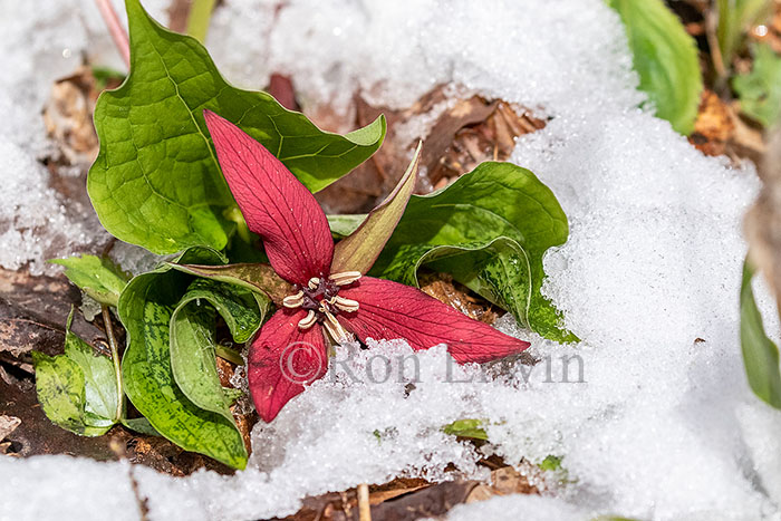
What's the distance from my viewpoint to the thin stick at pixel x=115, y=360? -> It's about 25.9 cm away.
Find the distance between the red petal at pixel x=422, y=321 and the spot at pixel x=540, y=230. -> 3.9 cm
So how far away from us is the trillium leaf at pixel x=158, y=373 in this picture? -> The trillium leaf at pixel x=158, y=373 sits about 24.3 cm away.
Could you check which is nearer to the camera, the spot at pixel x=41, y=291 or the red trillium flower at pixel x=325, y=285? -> That's the red trillium flower at pixel x=325, y=285.
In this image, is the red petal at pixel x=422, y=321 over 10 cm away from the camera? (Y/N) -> Y.
